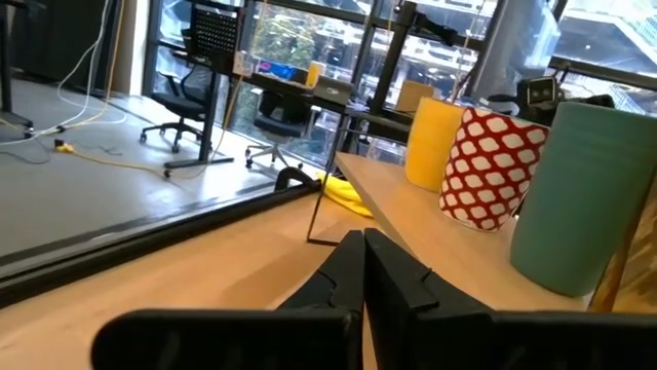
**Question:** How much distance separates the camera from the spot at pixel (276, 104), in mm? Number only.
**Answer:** 3605

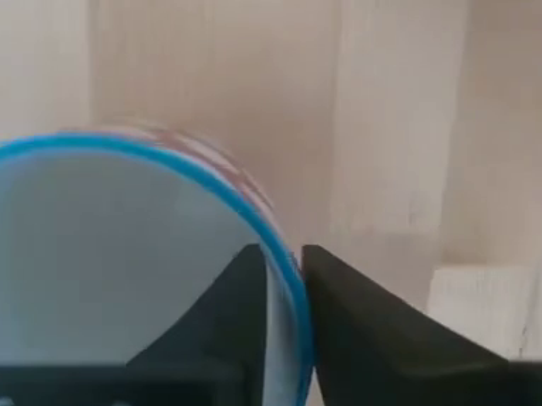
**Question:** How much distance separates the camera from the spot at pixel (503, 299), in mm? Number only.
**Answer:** 205

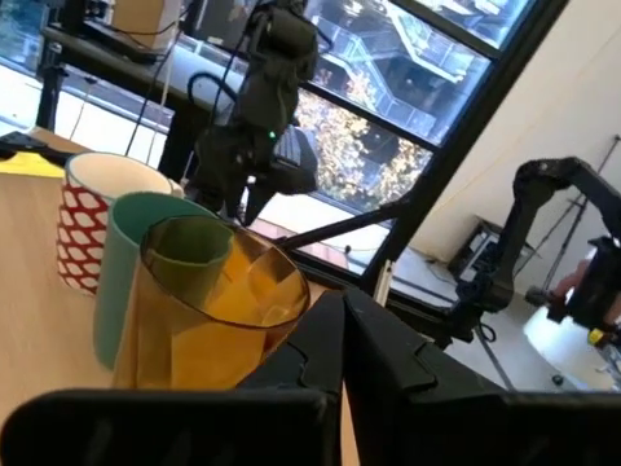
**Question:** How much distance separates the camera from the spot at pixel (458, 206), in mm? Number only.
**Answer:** 3344

